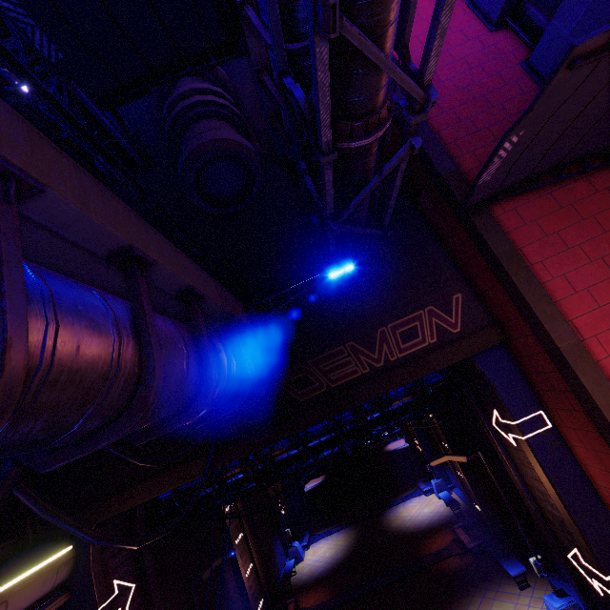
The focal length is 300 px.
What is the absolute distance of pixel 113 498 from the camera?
8750mm

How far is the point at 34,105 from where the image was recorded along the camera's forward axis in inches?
124

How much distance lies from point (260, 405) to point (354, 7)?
881 centimetres

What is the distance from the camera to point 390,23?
433cm

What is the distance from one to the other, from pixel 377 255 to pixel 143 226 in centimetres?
769

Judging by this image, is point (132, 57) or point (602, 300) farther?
point (132, 57)

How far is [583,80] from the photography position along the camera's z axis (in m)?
4.78

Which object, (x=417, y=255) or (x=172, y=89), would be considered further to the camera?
(x=172, y=89)

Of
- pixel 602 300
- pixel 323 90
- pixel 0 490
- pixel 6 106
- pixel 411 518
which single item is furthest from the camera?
pixel 411 518

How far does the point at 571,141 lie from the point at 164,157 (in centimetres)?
1374

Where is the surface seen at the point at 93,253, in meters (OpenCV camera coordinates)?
(-2.31, -0.57, 3.34)

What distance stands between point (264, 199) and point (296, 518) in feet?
104

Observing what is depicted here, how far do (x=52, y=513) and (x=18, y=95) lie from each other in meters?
12.4

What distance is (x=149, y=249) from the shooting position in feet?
12.6

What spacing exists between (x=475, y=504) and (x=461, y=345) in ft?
44.9

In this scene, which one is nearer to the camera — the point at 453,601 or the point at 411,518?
the point at 453,601

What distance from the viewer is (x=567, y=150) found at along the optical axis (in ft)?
22.9

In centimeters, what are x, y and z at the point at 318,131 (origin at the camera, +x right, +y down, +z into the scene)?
(25, -311, 545)

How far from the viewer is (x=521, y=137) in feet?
18.0

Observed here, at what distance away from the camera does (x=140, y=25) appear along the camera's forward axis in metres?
7.03

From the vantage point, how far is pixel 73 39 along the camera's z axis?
6777mm

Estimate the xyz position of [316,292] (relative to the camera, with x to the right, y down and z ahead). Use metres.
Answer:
(0.39, -0.42, 10.05)

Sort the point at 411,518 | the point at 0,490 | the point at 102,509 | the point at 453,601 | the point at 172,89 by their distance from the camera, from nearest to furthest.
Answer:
the point at 0,490 → the point at 102,509 → the point at 172,89 → the point at 453,601 → the point at 411,518
